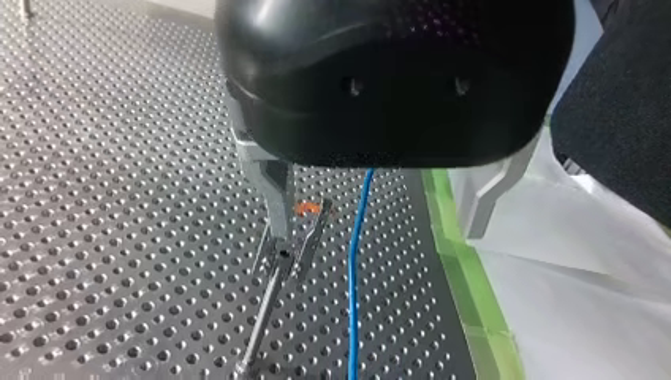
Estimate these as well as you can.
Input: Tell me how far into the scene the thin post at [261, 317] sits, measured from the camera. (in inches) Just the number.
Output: 12.6
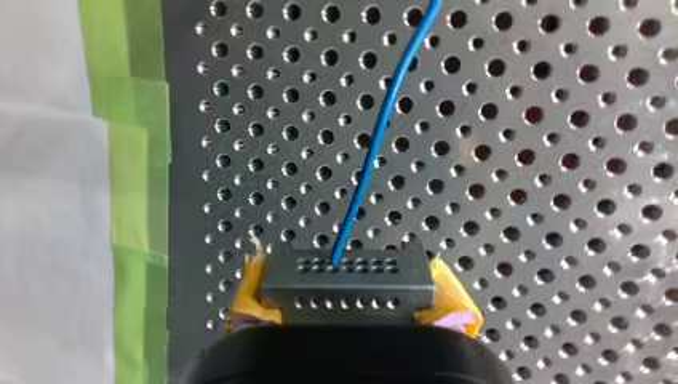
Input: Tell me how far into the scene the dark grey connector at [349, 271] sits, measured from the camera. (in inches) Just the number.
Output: 4.7
